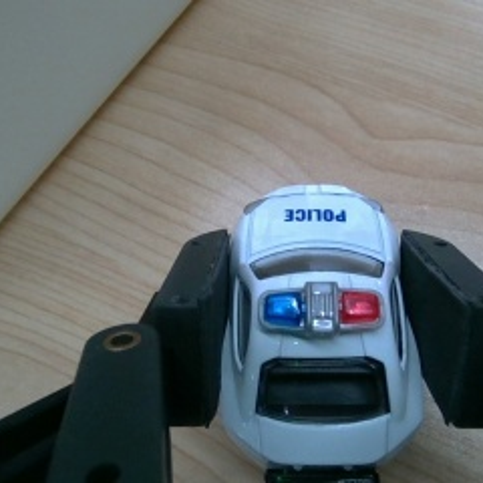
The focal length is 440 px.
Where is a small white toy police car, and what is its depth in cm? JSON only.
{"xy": [320, 361], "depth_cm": 8.2}
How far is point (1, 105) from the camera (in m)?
0.119
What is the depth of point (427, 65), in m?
0.149
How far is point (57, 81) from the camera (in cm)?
13.1
